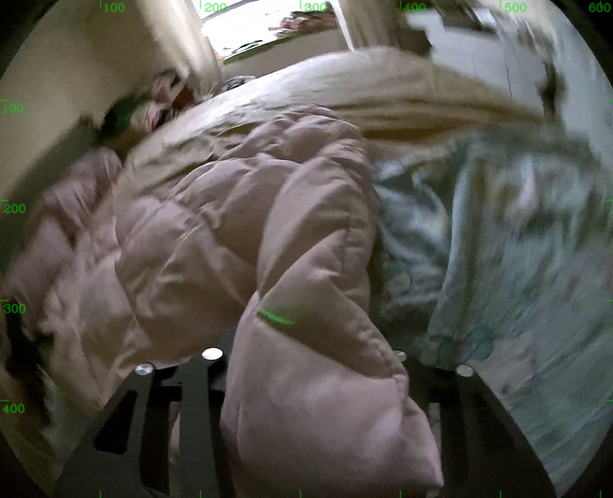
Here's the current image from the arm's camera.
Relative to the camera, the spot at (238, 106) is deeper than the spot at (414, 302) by 0.527m.
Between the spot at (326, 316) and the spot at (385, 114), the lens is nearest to the spot at (326, 316).
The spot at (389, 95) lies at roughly 0.364m from the camera.
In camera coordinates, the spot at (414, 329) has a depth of 0.139m.
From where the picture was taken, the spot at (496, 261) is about 0.142m away.
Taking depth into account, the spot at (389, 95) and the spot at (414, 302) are 0.413m apart.
